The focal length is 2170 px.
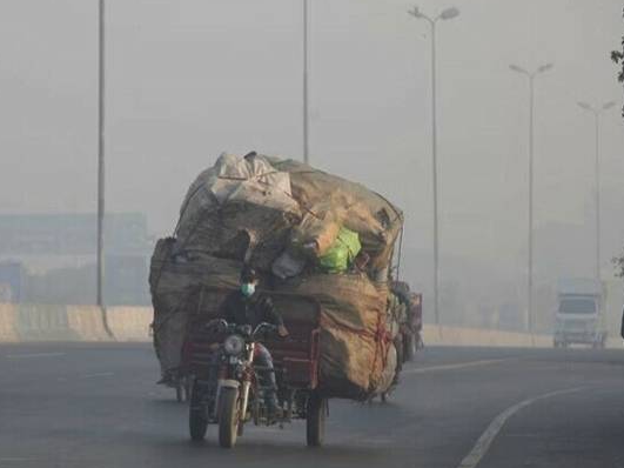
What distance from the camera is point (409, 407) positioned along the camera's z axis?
28.8m

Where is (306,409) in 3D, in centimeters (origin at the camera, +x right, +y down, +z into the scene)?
(-6, 168, 2079)

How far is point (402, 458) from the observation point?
770 inches

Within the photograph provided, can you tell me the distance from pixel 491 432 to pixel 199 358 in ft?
15.9

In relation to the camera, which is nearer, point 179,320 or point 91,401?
point 179,320

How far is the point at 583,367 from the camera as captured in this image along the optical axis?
4735cm

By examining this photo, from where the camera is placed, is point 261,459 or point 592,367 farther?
point 592,367

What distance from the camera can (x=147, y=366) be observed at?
130ft

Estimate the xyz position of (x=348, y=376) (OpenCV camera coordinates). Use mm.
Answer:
(338, 1325, 20160)

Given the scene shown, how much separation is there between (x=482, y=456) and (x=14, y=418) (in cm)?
608

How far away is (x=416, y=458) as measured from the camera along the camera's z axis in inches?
773

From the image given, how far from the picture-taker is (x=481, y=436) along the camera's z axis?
902 inches

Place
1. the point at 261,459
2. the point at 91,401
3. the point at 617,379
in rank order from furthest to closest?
the point at 617,379, the point at 91,401, the point at 261,459

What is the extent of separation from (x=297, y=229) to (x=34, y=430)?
3545 mm

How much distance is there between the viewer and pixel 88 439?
20.5m

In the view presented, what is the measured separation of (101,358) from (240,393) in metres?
24.5

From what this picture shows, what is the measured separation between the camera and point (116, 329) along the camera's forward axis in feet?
213

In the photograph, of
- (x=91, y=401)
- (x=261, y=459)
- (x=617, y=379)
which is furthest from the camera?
(x=617, y=379)

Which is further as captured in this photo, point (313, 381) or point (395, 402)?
point (395, 402)

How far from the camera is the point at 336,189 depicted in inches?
832

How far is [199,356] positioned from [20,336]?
130ft

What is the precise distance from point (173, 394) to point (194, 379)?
9.45 metres

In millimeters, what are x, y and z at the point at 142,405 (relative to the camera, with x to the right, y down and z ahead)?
(-2110, 2133, 27033)
